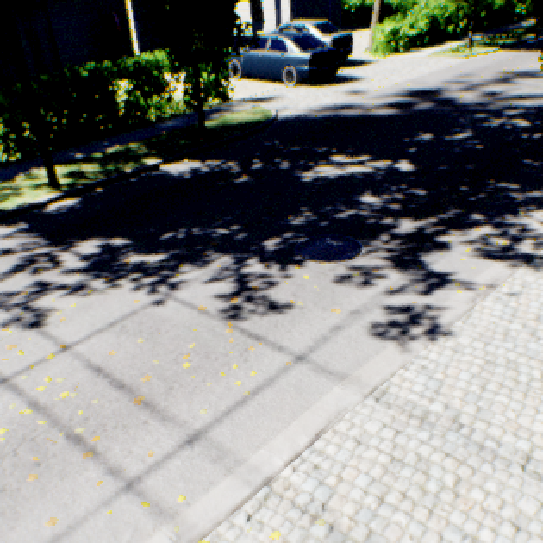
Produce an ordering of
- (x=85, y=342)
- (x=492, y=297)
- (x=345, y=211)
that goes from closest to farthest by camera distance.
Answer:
(x=85, y=342) → (x=492, y=297) → (x=345, y=211)

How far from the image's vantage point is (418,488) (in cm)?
489

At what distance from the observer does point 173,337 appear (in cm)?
759

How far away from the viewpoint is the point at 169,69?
1835 centimetres

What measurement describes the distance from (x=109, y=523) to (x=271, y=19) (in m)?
36.7

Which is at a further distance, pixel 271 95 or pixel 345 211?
pixel 271 95

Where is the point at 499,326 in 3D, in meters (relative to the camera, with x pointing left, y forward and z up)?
(-3.04, 7.36, -0.77)

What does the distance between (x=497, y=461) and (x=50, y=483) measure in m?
4.47

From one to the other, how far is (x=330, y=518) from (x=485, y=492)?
4.88ft

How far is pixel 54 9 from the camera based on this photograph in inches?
1010

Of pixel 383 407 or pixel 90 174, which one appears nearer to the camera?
pixel 383 407

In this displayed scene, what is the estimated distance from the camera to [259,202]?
1203cm

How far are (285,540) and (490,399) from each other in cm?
293

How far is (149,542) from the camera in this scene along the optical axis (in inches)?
179

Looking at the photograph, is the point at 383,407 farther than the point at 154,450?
Yes

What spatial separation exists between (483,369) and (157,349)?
4158 mm

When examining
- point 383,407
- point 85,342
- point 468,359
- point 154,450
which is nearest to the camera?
point 154,450

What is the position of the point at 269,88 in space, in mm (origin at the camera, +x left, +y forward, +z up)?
(65, 22690, 6654)

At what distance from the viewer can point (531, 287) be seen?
8275 millimetres

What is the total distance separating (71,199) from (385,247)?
285 inches

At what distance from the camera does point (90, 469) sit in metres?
5.39

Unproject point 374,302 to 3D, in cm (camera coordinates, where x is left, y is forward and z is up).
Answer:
(-151, 811, -50)

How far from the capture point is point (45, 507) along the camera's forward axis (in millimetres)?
4969
